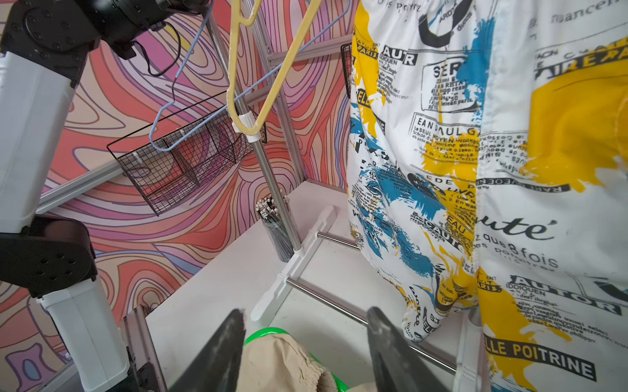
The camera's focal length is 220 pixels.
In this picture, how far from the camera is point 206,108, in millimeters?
686 millimeters

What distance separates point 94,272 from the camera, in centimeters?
32.3 centimeters

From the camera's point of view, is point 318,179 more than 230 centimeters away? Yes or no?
No

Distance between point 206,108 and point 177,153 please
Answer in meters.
0.159 meters

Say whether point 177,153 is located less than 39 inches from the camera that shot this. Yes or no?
Yes

